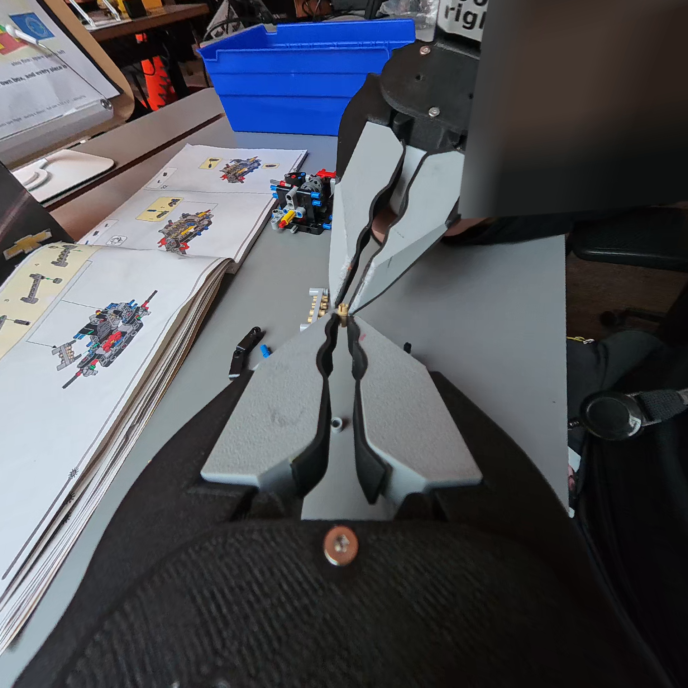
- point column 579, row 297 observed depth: 1130 mm
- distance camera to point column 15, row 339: 231 mm
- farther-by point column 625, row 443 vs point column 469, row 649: 183 mm
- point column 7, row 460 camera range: 176 mm
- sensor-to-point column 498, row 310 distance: 230 mm
